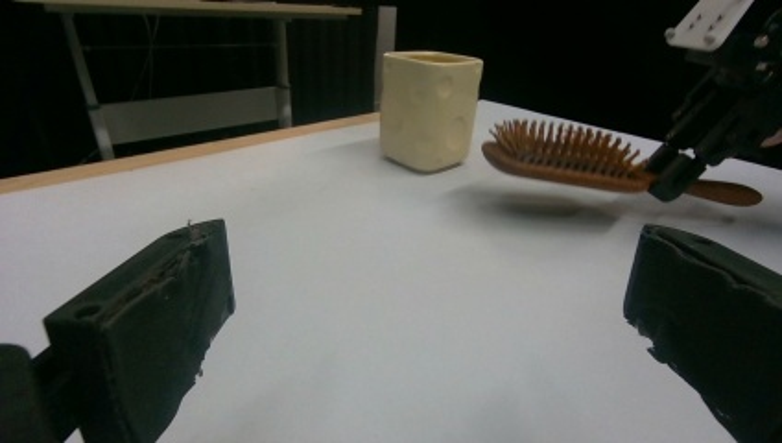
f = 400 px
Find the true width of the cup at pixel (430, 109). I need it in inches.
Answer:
3.8 in
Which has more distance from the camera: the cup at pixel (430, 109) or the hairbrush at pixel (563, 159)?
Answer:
The cup
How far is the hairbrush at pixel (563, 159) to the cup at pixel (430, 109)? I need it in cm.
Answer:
13.1 cm
